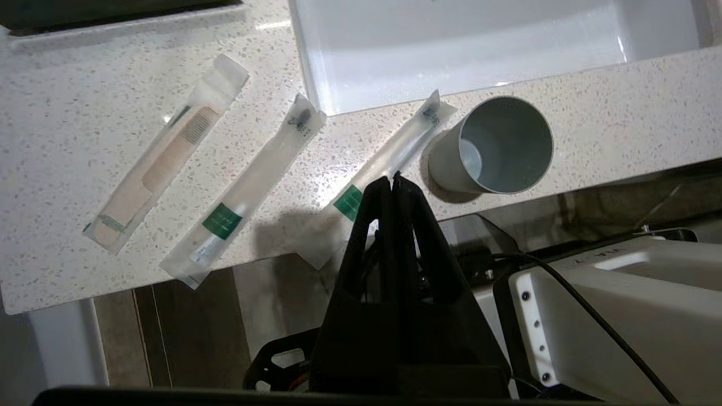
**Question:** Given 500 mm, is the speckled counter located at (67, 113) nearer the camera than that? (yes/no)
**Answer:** Yes

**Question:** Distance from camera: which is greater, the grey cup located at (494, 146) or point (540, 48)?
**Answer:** Point (540, 48)

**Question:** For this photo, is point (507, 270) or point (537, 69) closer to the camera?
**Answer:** Point (507, 270)

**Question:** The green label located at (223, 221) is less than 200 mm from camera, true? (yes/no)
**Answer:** No

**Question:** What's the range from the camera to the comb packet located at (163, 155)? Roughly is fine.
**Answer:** 359 mm

